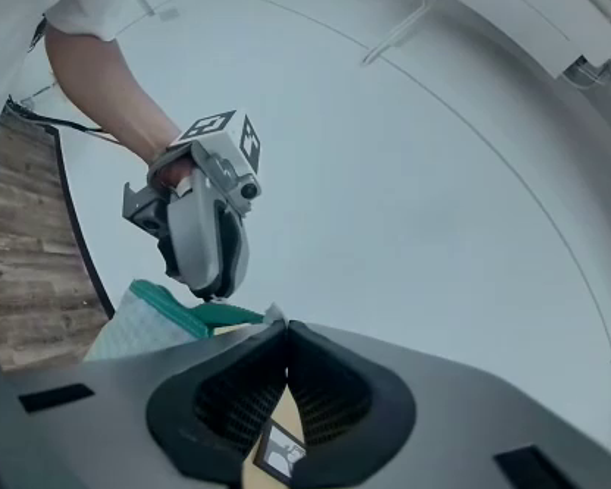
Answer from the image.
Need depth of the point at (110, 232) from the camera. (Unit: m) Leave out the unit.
1.048
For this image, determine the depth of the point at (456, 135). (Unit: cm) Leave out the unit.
89.8
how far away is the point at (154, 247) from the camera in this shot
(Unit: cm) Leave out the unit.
101.3
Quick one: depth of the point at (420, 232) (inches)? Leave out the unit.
35.4
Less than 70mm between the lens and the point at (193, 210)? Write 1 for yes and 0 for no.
0
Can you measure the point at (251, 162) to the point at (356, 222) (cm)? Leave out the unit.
74.7
